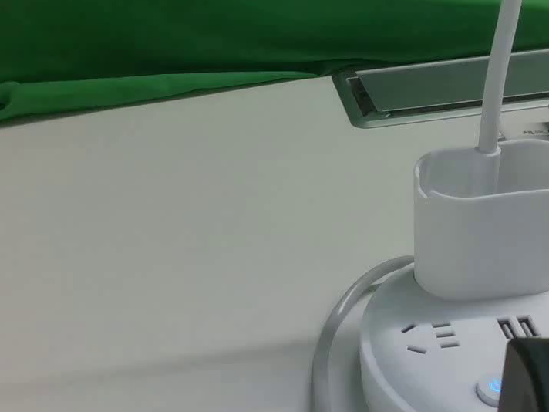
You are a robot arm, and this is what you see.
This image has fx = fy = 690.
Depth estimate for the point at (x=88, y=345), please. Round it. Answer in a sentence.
The point at (x=88, y=345) lies at roughly 36 cm from the camera.

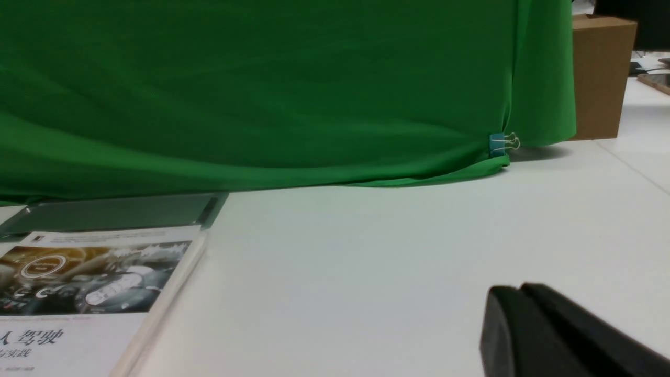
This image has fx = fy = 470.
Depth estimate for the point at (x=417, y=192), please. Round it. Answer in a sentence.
The point at (x=417, y=192) lies at roughly 60 cm from the camera.

